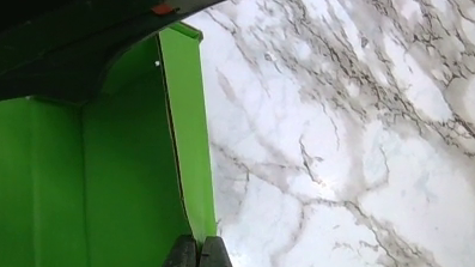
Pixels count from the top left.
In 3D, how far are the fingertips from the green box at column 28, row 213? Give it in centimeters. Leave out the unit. 8.9
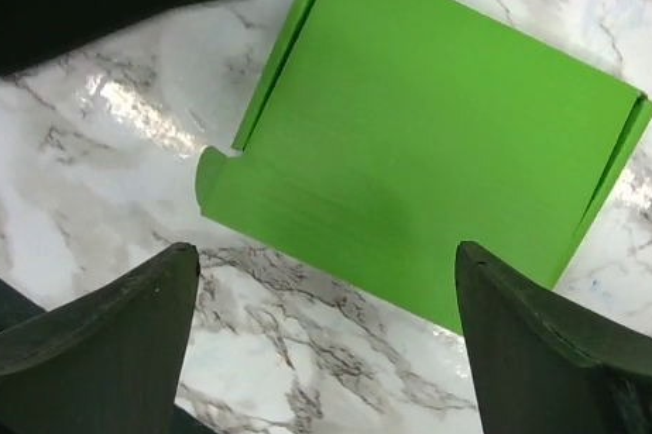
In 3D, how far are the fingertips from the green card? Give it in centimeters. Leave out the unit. 6.3
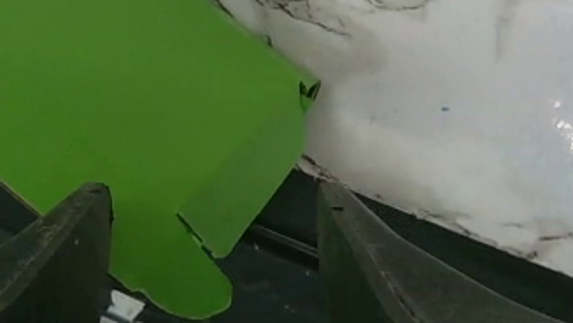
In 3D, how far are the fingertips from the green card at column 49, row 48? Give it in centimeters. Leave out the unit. 6.7
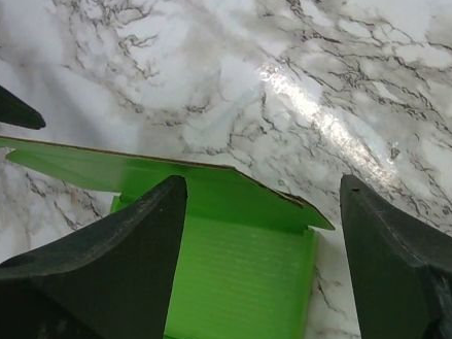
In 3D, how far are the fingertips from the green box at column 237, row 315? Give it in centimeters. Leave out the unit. 12.4
